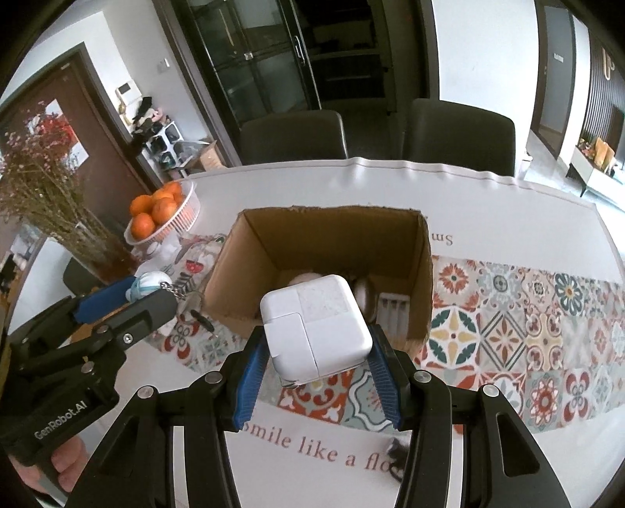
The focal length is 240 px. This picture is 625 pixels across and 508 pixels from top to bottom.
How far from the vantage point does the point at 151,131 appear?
1.36 metres

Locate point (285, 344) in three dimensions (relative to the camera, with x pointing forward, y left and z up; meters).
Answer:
(0.095, 0.011, -0.037)

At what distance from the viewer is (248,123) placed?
0.70m

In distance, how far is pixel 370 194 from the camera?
1.664 ft

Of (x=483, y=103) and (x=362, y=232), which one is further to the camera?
(x=483, y=103)

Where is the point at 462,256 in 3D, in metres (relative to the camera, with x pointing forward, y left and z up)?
(0.364, -0.261, -0.001)

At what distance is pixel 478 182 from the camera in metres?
0.46

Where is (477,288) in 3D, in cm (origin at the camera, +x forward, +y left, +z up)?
(32.2, -26.6, -5.2)

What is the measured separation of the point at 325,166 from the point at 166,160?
168.5 cm

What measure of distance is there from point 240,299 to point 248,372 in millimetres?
247

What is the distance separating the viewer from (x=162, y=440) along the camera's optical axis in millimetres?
48

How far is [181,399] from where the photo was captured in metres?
0.07

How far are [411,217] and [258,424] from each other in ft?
1.12

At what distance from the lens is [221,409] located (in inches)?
2.49

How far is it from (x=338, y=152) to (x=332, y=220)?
42.6 centimetres

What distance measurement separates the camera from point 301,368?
9.0 cm

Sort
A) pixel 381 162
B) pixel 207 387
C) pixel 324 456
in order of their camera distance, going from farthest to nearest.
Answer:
pixel 381 162 → pixel 324 456 → pixel 207 387

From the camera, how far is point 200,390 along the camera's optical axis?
6.6cm

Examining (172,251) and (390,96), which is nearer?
(172,251)

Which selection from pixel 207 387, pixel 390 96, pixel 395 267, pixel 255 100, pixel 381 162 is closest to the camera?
pixel 207 387

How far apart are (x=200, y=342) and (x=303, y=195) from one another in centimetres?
38.8

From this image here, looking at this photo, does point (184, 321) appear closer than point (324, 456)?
No

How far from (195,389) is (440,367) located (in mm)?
316
